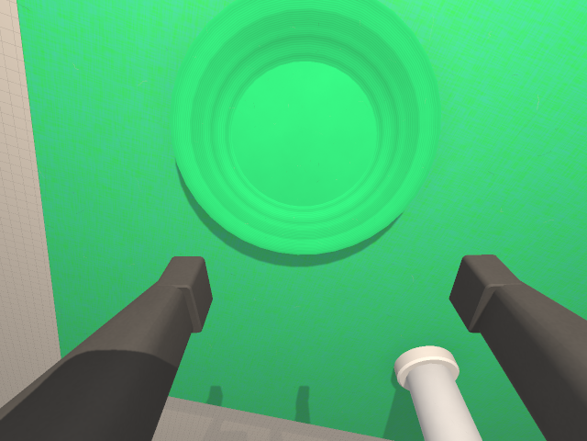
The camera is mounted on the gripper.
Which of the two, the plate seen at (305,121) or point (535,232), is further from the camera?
Point (535,232)
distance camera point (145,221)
~336 mm
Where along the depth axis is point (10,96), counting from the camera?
~935 mm
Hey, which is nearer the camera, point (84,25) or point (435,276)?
Point (84,25)
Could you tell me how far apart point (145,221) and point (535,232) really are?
~440 mm
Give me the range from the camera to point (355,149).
~283 mm
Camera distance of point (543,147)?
~282 mm
